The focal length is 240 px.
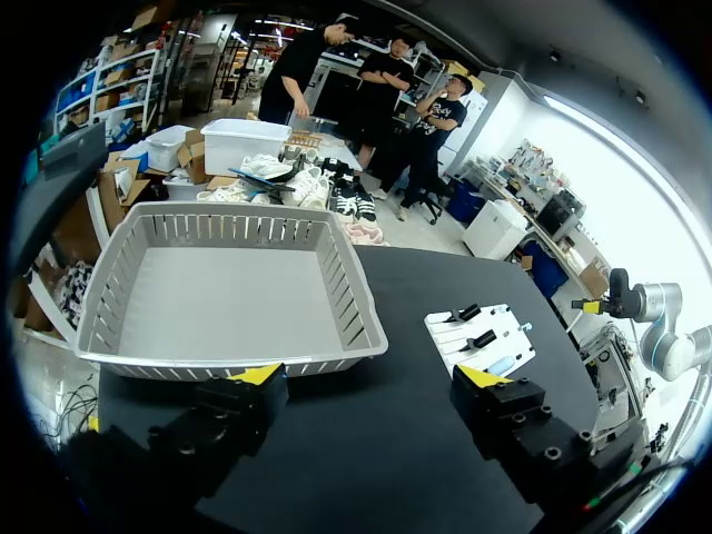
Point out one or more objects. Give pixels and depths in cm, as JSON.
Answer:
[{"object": "board", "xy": [506, 333], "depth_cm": 44.2}, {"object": "grey slatted box", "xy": [200, 363], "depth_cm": 14.8}]

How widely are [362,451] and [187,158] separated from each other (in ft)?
5.511

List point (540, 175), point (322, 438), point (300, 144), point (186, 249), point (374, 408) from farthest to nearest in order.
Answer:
point (540, 175) → point (300, 144) → point (186, 249) → point (374, 408) → point (322, 438)

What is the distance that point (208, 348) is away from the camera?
21.7cm

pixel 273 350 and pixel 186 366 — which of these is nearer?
pixel 186 366

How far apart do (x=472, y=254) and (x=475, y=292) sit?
2217 mm

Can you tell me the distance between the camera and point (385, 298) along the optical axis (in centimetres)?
39.3

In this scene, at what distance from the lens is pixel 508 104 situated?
2.471 meters

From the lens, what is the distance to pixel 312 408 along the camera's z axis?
0.227m

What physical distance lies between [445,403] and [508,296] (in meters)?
0.436

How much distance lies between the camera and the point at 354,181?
1104mm

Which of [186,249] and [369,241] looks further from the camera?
[369,241]

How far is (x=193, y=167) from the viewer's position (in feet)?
3.395

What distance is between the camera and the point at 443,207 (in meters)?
3.235

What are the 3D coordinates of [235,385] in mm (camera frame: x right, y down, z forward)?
(-51, 39, 71)

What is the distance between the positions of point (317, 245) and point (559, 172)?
12.083ft

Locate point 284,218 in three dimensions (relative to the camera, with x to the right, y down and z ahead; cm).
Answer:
(-13.5, -9.5, 33.4)

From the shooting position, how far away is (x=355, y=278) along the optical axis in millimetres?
286
